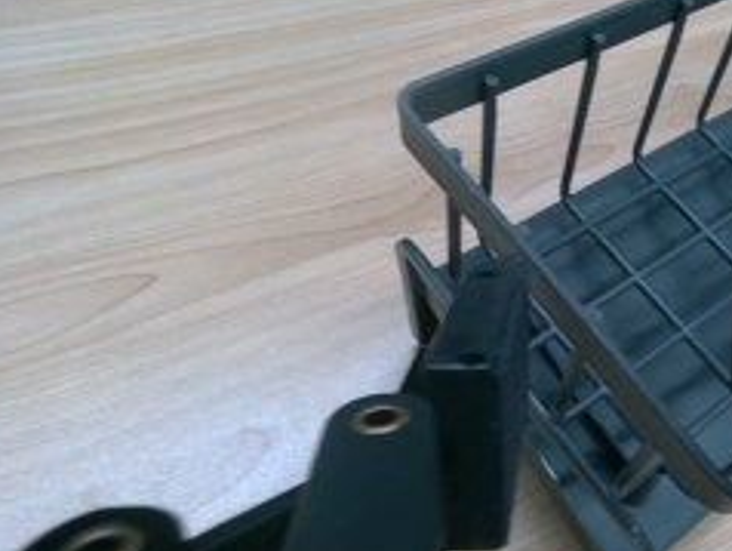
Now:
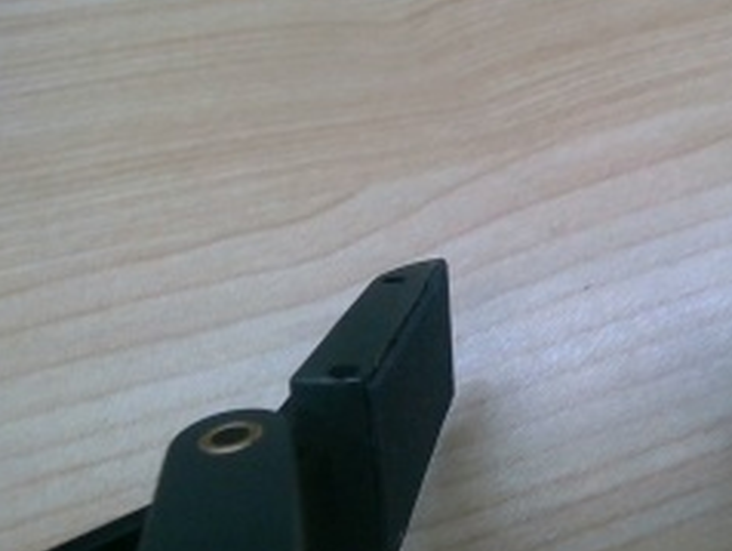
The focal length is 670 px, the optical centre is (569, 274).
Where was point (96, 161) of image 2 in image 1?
out of view
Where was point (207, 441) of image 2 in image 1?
on the gripper
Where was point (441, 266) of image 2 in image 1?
on the gripper
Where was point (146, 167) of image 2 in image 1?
out of view
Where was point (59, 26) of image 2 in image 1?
out of view
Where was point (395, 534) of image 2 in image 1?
on the gripper
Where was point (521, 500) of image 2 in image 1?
out of view
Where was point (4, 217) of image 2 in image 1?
out of view
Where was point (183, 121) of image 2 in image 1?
out of view
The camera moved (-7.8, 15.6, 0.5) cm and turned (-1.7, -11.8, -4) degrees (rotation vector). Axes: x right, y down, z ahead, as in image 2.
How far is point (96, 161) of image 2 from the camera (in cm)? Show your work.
Match in image 1: out of view, so can't triangulate
Depth by eye ~ 14.1 cm
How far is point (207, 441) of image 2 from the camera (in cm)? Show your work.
Match in image 1: it moves with the camera, so can't triangulate
Depth by eye ~ 6.4 cm
